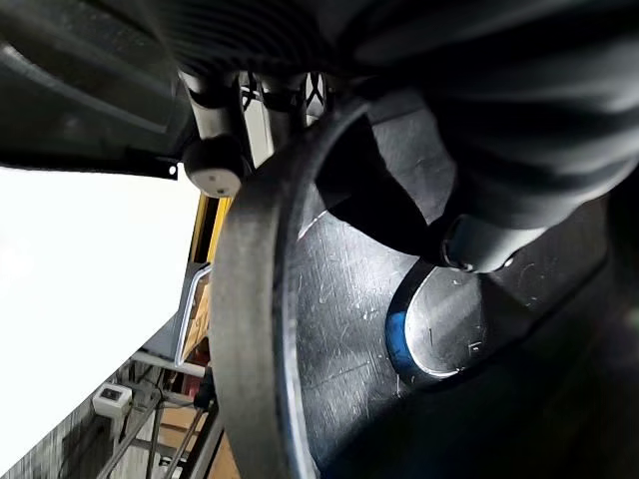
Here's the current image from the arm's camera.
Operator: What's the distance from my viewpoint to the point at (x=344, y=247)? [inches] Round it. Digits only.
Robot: 4
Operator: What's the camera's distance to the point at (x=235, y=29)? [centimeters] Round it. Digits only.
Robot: 6
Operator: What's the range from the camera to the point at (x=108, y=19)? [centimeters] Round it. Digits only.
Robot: 15
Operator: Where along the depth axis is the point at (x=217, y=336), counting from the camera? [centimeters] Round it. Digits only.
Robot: 7
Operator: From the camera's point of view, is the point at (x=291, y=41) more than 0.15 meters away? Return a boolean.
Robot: False
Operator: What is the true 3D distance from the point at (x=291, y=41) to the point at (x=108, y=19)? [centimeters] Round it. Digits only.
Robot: 16
